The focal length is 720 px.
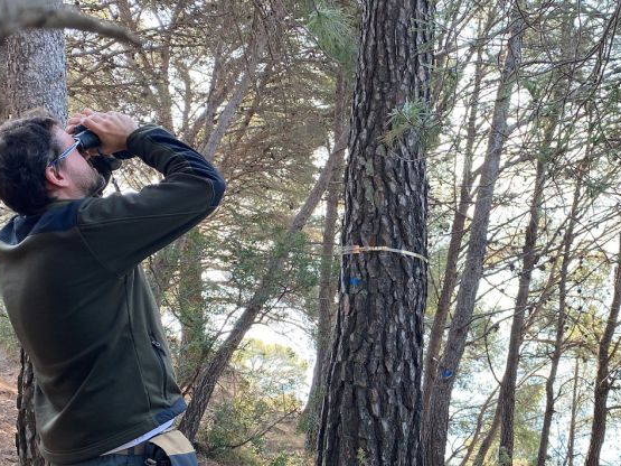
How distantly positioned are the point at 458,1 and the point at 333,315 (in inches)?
248

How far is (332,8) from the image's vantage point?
492cm

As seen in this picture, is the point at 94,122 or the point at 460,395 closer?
the point at 94,122

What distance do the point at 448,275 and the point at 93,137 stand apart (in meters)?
6.19

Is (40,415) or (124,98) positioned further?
(124,98)

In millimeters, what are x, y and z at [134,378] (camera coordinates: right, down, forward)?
(-464, 383, 1918)

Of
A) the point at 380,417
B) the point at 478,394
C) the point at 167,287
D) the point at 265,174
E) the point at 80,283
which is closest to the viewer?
the point at 80,283

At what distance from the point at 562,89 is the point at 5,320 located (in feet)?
22.5

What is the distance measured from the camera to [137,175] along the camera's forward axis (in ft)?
30.2

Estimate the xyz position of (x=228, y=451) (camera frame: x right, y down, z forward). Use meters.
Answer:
(-0.95, 2.56, 8.44)

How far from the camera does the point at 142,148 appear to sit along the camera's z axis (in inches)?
80.1

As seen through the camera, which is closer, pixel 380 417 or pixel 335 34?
pixel 380 417

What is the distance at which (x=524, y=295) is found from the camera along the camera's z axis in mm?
8784

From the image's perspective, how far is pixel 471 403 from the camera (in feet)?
44.0

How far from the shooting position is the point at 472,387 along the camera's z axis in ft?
44.4

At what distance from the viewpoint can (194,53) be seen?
28.1 feet

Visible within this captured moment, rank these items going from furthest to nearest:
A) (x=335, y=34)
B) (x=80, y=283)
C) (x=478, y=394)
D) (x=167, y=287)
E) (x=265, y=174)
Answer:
(x=478, y=394) > (x=265, y=174) > (x=167, y=287) > (x=335, y=34) > (x=80, y=283)

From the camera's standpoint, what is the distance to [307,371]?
1262cm

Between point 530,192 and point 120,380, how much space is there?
485 cm

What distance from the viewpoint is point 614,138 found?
5.11 metres

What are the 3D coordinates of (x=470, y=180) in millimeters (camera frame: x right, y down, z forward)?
(1956, -636, 8710)

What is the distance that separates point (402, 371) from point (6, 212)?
293 inches

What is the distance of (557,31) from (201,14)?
3.57m
